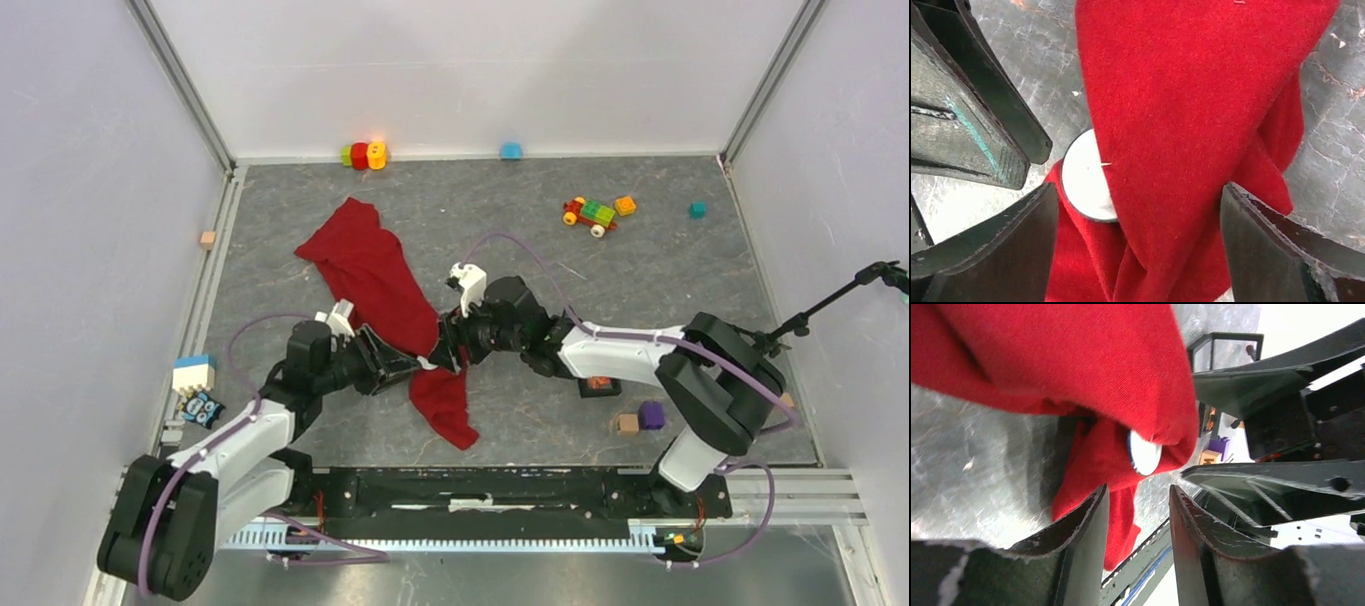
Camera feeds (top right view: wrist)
Does the ray from the fingers go within 40 mm of the round white brooch @ (1088, 190)? Write 1 for yes and 0 for no.
1
Along the approach axis only, how far from the fingertips to the round white brooch @ (1088, 190)?
11 mm
